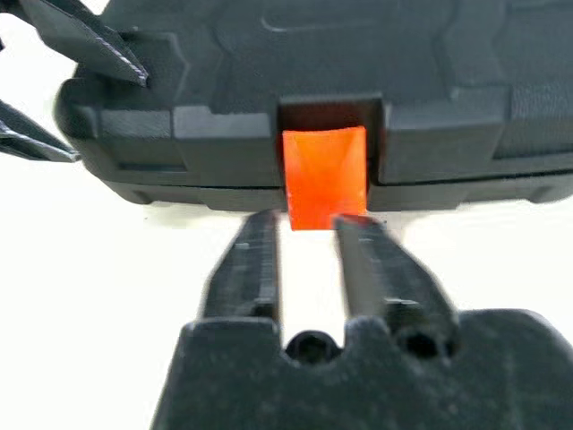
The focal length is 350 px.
How much distance separates the camera from the latch at (325, 169)? Roughly 13 centimetres.
How far is the spot at pixel (455, 207) to the latch at (325, 169)? It comes to 7 centimetres.
Estimate depth: the spot at pixel (463, 96). 12 centimetres, roughly.
The spot at pixel (519, 142) or the spot at pixel (392, 348): which one is farther away from the camera? That would be the spot at pixel (519, 142).
please estimate depth for the spot at pixel (369, 98) The camera is 12 centimetres from the spot at pixel (369, 98).
Less than 7.2 centimetres between the lens and the spot at pixel (453, 22)? No.
How far is the spot at pixel (372, 185) from me, looking through this camera? 14 centimetres from the camera.
